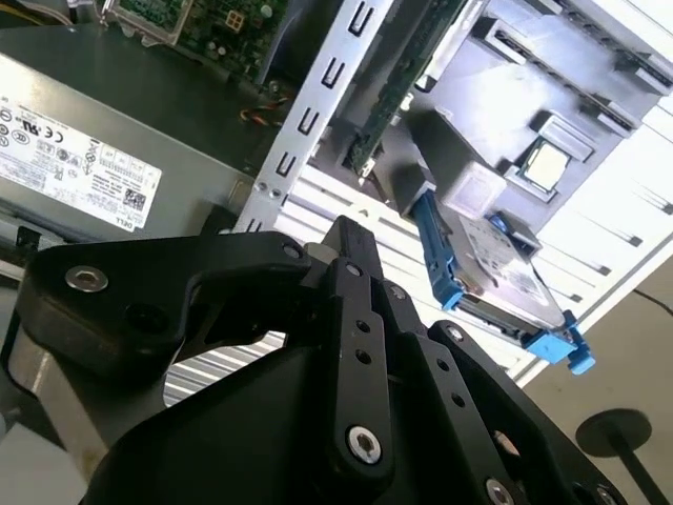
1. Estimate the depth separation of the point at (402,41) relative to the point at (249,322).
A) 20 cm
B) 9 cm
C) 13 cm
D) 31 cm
A
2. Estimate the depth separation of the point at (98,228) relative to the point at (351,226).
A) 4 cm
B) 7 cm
B
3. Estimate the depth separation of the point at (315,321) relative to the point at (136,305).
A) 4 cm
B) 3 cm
B
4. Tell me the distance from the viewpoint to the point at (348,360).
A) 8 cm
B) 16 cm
A
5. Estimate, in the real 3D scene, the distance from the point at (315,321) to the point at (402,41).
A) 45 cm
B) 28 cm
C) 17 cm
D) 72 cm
B
